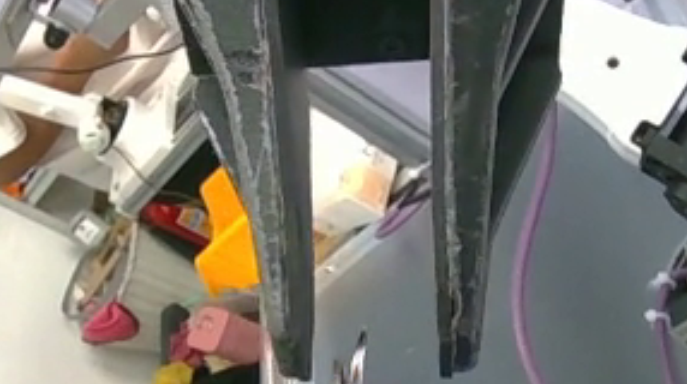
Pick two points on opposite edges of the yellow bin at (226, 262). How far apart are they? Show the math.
Actual size ≈ 13.8 cm
Opposite edges: (211, 175), (230, 289)
Size in pixels = sqrt((230 - 211)^2 + (289 - 175)^2) = 116 px
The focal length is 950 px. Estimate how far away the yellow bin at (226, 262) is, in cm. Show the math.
Depth = focal length * actual size / size in pixels = 950 * 13.8 / 116 = 113.0 cm
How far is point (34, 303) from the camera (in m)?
2.790
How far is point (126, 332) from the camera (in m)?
2.797
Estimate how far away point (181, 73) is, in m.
1.436
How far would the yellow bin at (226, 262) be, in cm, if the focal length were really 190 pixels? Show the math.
Depth = focal length * actual size / size in pixels = 190 * 13.8 / 116 = 22.6 cm
